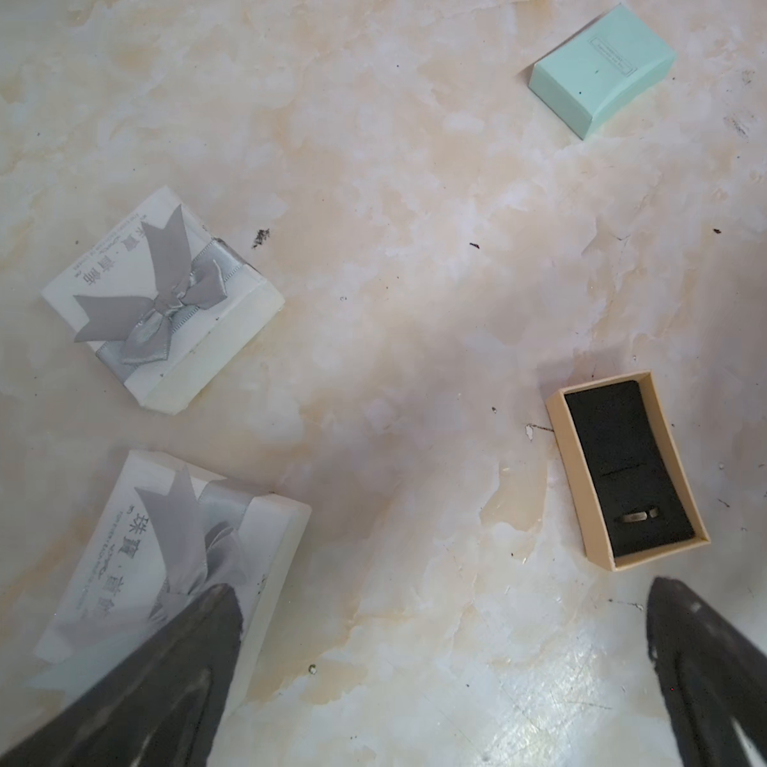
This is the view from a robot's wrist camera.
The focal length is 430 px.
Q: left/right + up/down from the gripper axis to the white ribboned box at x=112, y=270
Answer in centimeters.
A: left 14.9 centimeters and up 3.6 centimeters
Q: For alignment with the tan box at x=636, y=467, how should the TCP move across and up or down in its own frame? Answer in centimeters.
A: right 9.5 centimeters and down 4.6 centimeters
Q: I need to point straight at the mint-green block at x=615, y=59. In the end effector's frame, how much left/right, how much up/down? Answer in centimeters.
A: right 10.9 centimeters and up 12.7 centimeters
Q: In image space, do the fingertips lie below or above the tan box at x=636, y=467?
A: below
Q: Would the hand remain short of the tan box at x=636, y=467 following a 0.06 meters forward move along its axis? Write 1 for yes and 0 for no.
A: 1
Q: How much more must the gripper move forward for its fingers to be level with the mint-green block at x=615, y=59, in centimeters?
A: 25.6 centimeters
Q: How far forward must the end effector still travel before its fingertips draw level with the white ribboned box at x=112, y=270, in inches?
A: 5.2 inches
